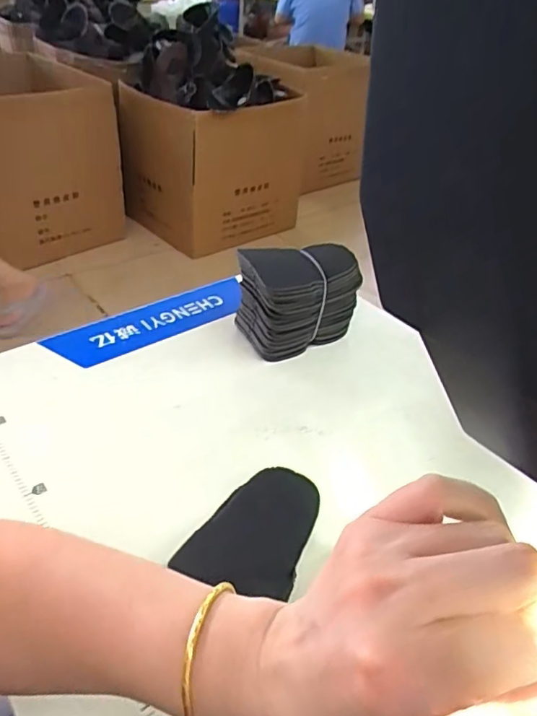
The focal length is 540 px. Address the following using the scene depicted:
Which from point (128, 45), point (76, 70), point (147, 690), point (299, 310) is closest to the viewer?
point (147, 690)

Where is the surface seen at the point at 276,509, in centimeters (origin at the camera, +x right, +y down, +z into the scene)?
(0.7, 12.2, 43.9)

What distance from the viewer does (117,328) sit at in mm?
644

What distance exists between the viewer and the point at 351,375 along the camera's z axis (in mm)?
594

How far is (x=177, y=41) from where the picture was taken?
2036 millimetres

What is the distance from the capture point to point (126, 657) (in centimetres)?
22.6

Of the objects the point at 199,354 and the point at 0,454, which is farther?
the point at 199,354

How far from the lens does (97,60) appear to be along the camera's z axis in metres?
2.118

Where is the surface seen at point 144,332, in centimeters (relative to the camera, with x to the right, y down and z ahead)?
(-14.7, -3.0, 64.2)

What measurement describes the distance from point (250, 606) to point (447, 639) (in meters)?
0.094

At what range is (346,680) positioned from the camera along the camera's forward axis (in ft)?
0.520

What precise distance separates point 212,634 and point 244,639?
0.014 meters

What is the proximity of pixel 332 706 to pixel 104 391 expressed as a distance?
0.437m

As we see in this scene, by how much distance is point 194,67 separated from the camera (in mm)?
2115

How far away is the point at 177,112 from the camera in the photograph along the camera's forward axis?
1.910 metres

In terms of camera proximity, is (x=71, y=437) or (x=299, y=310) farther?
(x=299, y=310)

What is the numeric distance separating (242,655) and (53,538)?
12.9cm

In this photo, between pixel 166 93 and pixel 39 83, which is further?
pixel 166 93

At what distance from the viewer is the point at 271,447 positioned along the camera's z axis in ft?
1.676

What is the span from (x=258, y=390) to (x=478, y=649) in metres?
0.420

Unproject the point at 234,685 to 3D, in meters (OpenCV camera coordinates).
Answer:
(-0.013, 0.122, 0.202)

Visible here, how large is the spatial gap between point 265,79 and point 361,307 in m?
1.766

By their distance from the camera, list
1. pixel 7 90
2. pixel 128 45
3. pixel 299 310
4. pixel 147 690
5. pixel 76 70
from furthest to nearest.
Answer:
pixel 128 45 > pixel 76 70 > pixel 7 90 > pixel 299 310 > pixel 147 690
